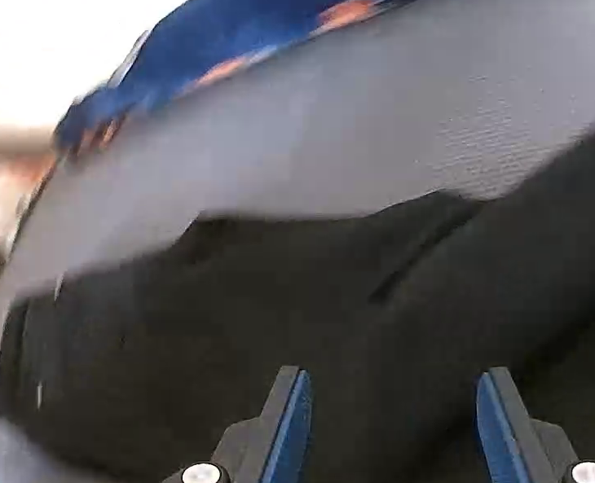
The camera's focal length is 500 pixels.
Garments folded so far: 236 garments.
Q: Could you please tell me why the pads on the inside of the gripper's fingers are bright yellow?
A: They're blue, not yellow.
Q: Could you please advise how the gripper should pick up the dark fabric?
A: Pinch a raised fold gently between the fingers and lift slowly so it doesn't snag.
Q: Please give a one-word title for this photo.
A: Laundry
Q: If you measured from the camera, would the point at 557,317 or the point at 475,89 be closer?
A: the point at 557,317
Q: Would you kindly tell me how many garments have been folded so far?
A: 236 garments
